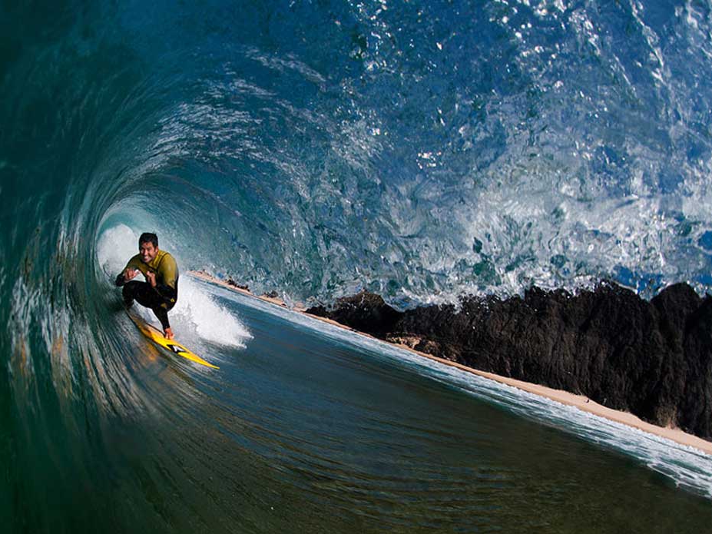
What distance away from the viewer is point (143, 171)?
366 inches

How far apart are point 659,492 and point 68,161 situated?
464 inches

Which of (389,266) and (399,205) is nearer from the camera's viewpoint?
(399,205)

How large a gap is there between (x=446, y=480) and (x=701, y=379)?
142 ft

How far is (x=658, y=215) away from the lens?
30.2ft

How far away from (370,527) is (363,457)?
1.99 meters

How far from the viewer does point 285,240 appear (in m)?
11.6

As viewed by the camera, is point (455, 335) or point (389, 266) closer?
point (389, 266)

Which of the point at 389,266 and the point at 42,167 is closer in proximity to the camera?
the point at 42,167

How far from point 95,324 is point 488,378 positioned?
124 feet

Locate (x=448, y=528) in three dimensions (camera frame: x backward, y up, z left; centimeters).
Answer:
(-450, -224, -79)

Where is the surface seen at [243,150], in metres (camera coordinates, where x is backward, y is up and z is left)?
(-9.37, 2.13, 2.08)

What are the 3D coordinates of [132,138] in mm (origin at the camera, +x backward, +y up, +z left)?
(-6499, 1656, 2887)

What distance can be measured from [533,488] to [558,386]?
38.5m

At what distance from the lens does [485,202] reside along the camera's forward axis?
929 cm

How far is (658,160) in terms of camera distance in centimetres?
826

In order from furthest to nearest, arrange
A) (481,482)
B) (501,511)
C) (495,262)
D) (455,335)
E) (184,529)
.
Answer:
(455,335)
(495,262)
(481,482)
(501,511)
(184,529)

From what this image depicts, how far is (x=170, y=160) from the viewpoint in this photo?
9610mm

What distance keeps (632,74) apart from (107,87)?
6.51 metres

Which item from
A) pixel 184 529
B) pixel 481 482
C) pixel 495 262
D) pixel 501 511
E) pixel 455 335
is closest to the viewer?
pixel 184 529

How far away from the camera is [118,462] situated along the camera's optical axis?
3425mm

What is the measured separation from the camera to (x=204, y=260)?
17427 mm

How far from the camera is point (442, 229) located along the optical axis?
32.2ft
